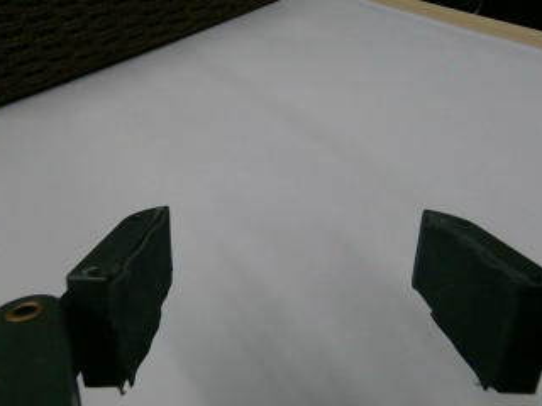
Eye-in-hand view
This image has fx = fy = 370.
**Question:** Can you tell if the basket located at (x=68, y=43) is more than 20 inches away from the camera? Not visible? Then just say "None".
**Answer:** No.

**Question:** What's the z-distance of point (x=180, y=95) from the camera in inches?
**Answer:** 13.2 inches.

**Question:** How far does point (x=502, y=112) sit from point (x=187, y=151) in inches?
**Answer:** 9.8 inches.

